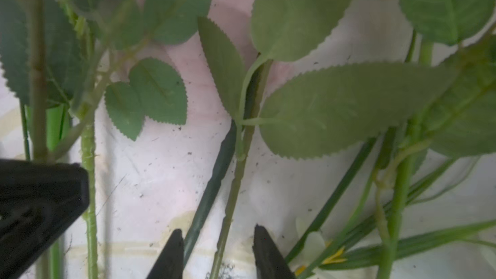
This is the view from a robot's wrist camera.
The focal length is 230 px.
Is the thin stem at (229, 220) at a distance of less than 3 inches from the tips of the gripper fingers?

yes

